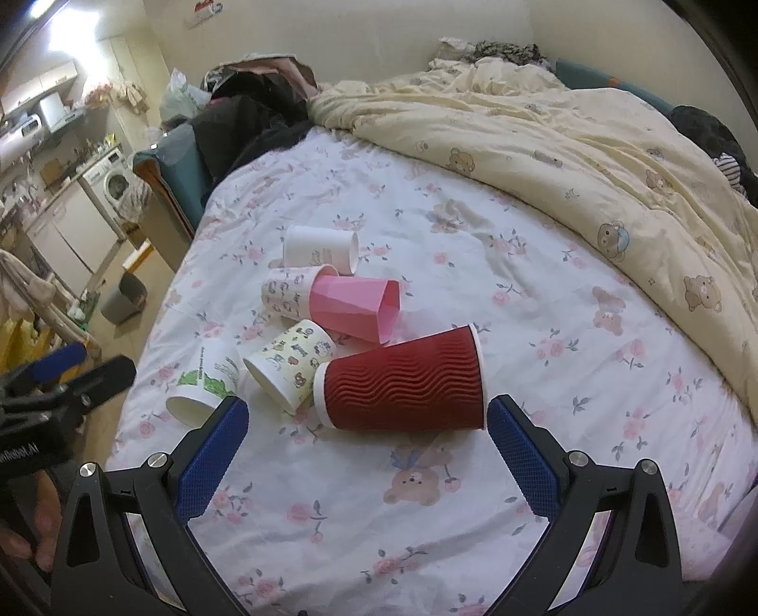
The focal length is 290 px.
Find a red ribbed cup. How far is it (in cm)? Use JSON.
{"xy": [425, 384], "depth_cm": 19.4}
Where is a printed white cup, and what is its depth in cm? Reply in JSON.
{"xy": [285, 364], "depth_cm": 24.0}
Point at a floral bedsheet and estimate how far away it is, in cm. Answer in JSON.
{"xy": [306, 525], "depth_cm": 19.9}
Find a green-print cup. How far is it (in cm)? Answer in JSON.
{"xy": [209, 377], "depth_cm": 23.9}
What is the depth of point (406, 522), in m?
0.186
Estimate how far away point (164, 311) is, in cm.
37.1
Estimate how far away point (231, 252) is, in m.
0.437
